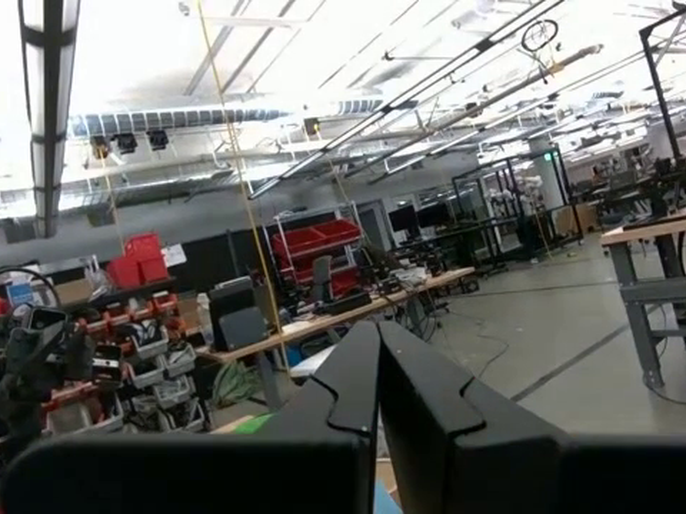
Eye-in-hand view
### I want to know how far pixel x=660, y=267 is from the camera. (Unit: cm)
Roughly 256.0 centimetres.

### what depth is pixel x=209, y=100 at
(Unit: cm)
Somewhere near 404.0 centimetres.

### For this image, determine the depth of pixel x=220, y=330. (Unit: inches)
Close to 94.6 inches.

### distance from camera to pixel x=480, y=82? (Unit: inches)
203.5 inches from the camera.

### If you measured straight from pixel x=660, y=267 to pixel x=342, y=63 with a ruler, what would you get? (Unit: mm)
Best guess: 3085 millimetres.

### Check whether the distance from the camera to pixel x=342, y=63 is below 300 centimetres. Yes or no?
No

